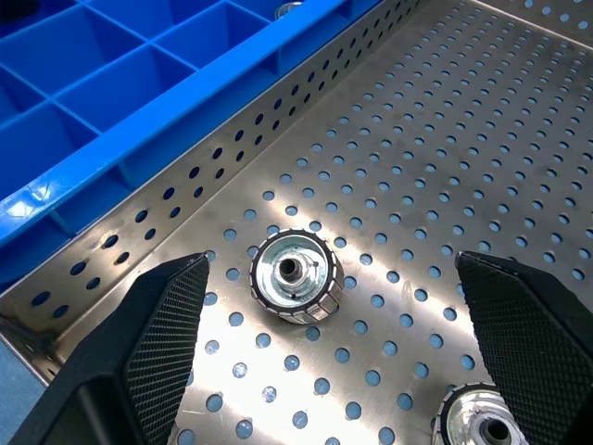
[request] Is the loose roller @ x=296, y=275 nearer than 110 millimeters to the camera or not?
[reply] No
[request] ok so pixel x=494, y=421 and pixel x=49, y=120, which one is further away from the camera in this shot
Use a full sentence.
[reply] When pixel x=494, y=421 and pixel x=49, y=120 are compared by camera distance, the farther is pixel x=49, y=120.
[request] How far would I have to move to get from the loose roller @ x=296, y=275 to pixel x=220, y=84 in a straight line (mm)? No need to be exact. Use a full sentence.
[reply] The real-world distance between the loose roller @ x=296, y=275 and pixel x=220, y=84 is approximately 94 millimeters.
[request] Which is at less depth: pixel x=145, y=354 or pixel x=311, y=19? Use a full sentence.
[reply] Out of pixel x=145, y=354 and pixel x=311, y=19, closest to the camera is pixel x=145, y=354.
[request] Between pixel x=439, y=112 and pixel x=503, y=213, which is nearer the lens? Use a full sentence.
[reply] Comparing pixel x=503, y=213 and pixel x=439, y=112, the smaller distance from the camera belongs to pixel x=503, y=213.
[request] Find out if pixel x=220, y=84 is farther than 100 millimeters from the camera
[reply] Yes
